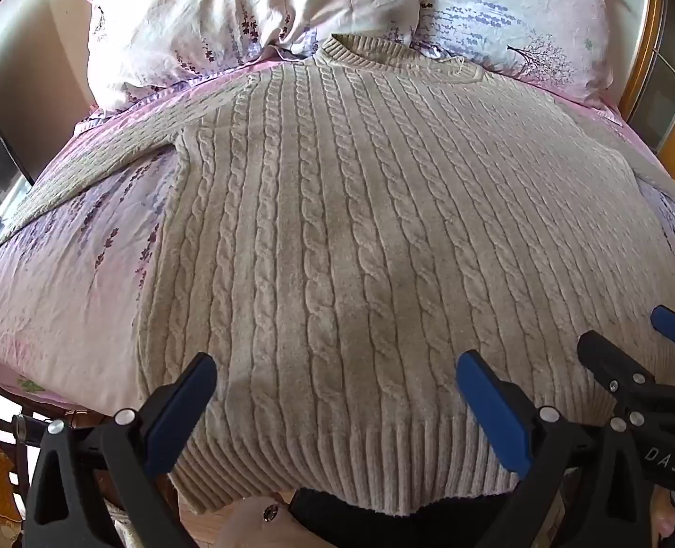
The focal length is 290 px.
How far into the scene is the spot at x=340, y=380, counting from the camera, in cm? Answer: 11.0
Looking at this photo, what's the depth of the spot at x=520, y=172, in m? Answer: 0.184
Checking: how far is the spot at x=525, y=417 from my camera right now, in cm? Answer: 6.1
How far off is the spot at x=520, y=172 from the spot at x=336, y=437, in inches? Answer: 8.6
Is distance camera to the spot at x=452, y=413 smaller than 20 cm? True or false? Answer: True.
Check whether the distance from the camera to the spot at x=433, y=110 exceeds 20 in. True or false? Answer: False.
